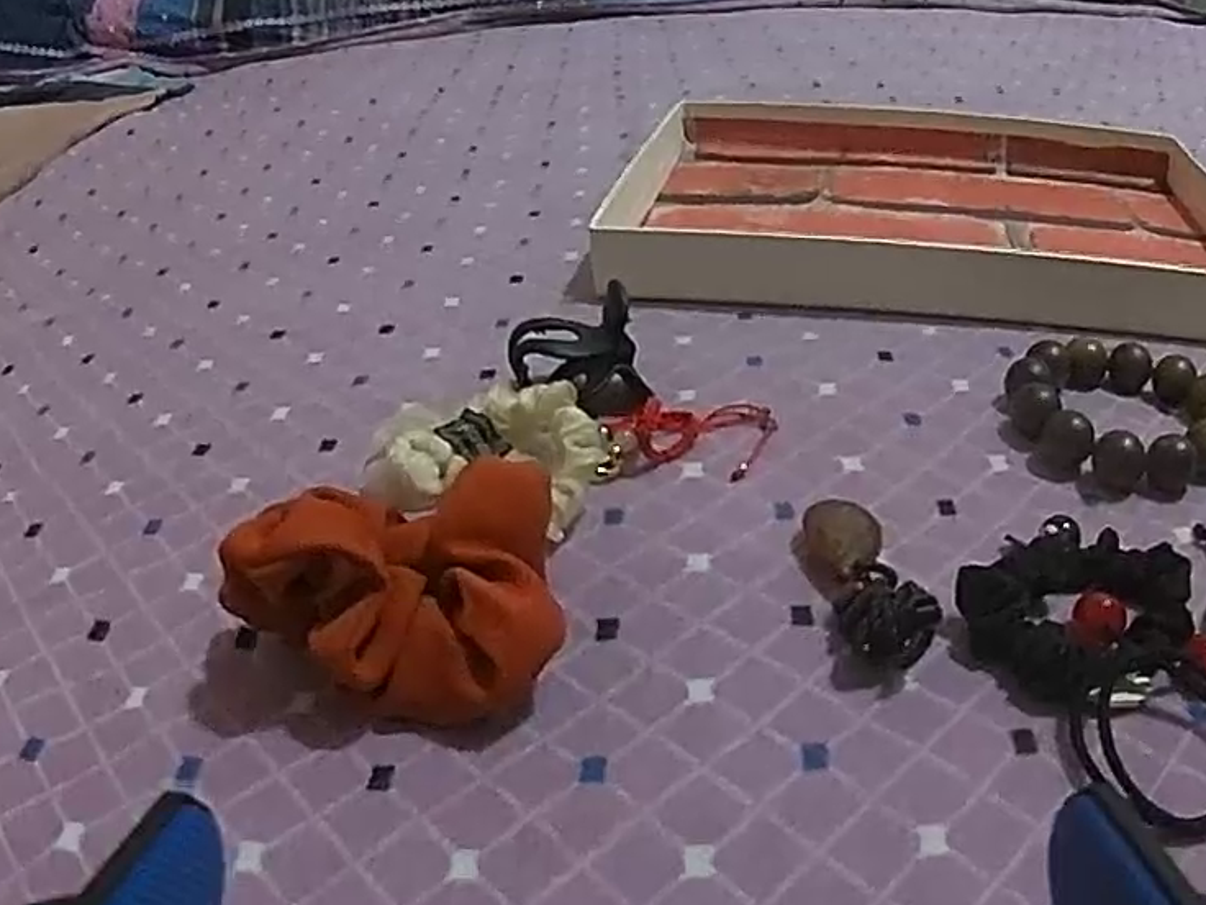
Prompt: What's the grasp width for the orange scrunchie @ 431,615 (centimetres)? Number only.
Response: 5.7

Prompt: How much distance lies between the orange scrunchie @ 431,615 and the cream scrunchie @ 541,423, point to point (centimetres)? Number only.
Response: 10.3

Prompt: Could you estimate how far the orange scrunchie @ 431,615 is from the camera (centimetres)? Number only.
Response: 24.1

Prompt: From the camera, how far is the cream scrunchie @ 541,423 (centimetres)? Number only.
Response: 32.8

